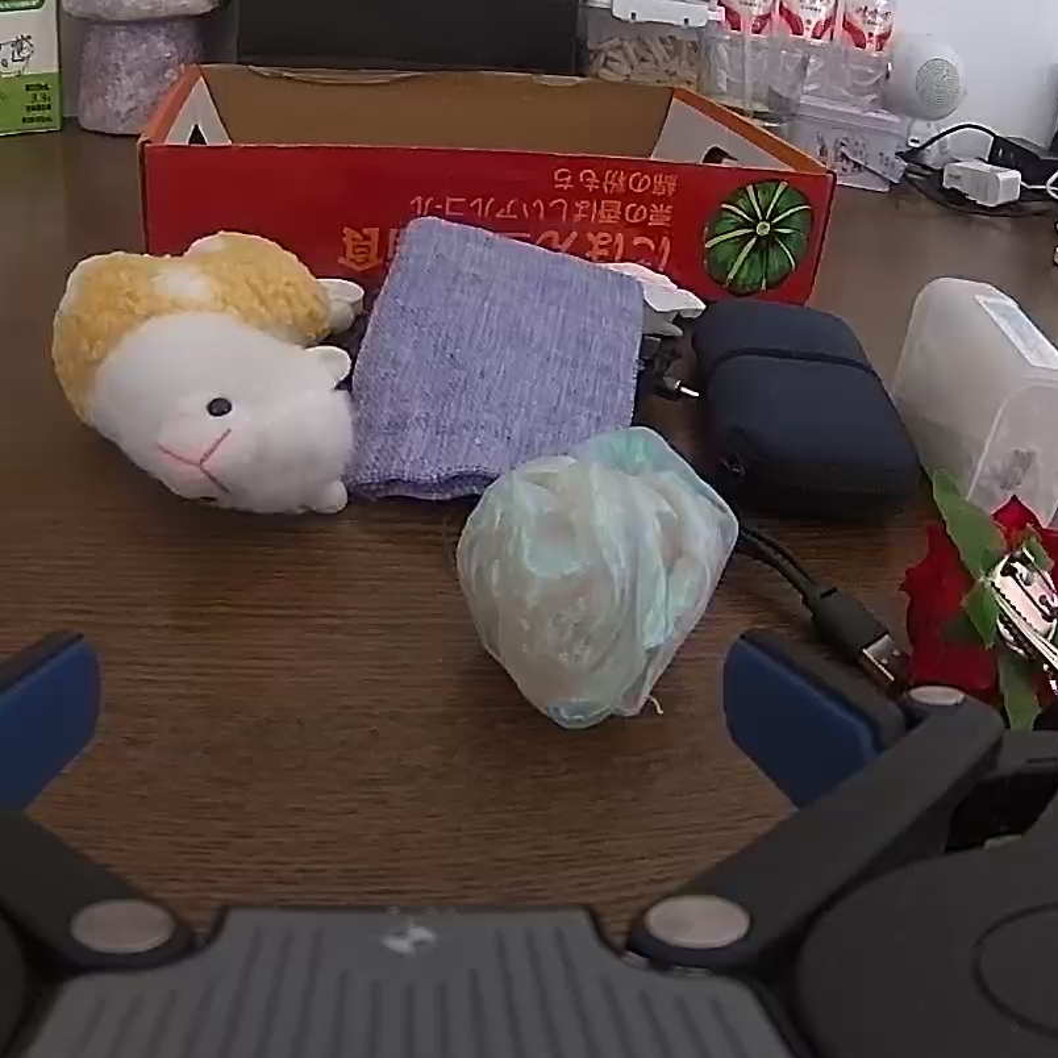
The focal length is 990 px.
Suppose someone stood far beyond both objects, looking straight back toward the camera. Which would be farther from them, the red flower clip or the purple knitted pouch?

the red flower clip

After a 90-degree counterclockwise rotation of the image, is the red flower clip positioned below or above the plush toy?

above

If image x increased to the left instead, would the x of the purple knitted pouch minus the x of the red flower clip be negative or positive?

positive

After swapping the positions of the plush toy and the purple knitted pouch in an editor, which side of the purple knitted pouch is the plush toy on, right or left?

right

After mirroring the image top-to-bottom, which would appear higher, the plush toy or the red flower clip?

the red flower clip

